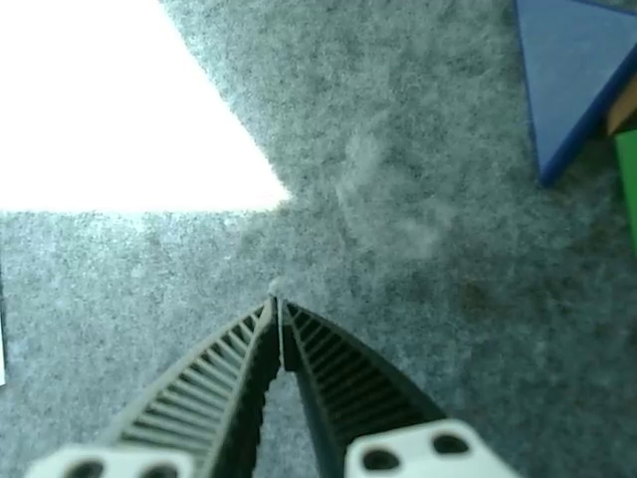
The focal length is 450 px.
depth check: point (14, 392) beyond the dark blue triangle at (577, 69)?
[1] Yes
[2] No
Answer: [1] Yes
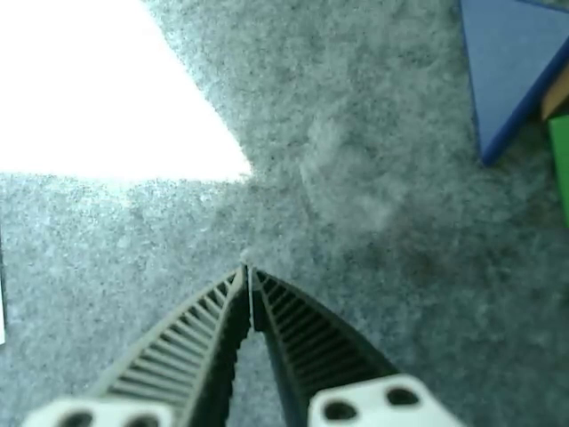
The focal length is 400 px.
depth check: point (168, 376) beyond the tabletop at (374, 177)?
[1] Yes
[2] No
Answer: [2] No
